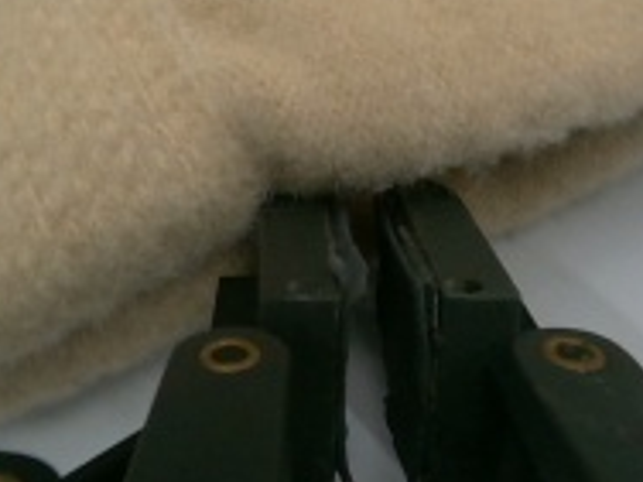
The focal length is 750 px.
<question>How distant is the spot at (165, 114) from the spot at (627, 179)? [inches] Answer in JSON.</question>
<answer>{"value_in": 2.4}</answer>
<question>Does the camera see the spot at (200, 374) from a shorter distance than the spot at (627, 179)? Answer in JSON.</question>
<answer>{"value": true}</answer>
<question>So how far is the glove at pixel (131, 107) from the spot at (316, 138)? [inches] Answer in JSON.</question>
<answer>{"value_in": 0.8}</answer>
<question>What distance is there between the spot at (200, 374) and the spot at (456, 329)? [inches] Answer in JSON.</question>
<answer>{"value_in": 1.0}</answer>
